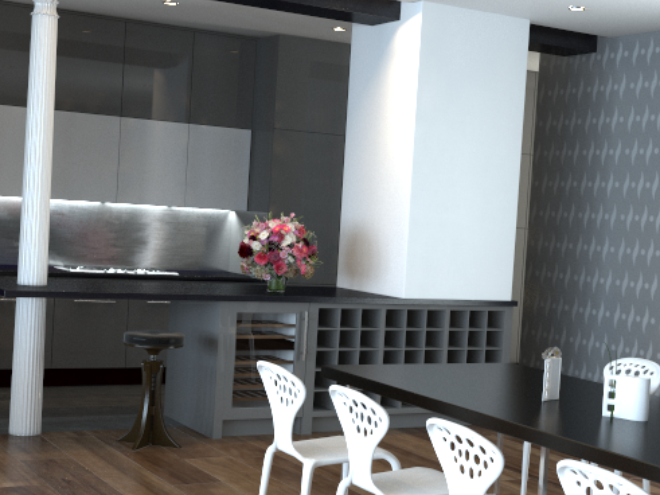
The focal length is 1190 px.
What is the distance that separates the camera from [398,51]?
8.48 m

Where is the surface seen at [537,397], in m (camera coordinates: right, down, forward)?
(0.93, 0.67, 5.30)

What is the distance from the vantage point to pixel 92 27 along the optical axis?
9.89 metres

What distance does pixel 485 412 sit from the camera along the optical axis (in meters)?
4.81

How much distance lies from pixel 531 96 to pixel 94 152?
423 centimetres

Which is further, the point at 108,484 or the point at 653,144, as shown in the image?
the point at 653,144

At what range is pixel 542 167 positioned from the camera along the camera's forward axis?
9882mm

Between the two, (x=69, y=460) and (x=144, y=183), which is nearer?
(x=69, y=460)

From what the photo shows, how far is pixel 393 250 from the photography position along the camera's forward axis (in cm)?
843

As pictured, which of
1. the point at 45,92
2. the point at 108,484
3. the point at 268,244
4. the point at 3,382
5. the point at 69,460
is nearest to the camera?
the point at 108,484

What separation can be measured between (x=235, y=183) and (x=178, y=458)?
391 centimetres

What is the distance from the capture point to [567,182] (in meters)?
9.58

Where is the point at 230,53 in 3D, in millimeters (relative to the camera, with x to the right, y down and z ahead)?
(-858, -1686, 10472)

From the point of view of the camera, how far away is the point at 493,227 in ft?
28.3

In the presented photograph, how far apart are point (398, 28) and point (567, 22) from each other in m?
1.26

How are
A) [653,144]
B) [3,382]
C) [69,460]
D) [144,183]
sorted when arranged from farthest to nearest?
1. [144,183]
2. [3,382]
3. [653,144]
4. [69,460]

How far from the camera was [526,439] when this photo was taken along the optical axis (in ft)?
14.8

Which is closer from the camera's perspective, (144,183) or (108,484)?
(108,484)

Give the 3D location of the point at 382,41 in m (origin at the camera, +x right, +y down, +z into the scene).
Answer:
(0.38, -1.50, 8.69)

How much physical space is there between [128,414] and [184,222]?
270 centimetres

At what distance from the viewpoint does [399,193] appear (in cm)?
839

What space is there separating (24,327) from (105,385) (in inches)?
91.0

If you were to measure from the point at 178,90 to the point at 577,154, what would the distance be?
341 cm
